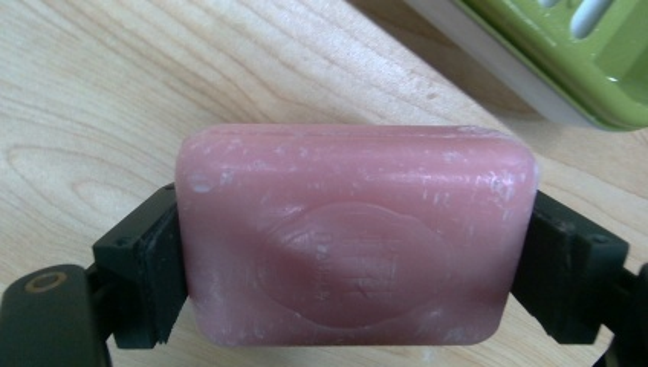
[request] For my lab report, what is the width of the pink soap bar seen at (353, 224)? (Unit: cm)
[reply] ~5.1 cm
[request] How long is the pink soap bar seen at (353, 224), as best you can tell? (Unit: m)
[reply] ~0.074 m
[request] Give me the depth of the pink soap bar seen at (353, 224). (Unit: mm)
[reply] ~68 mm
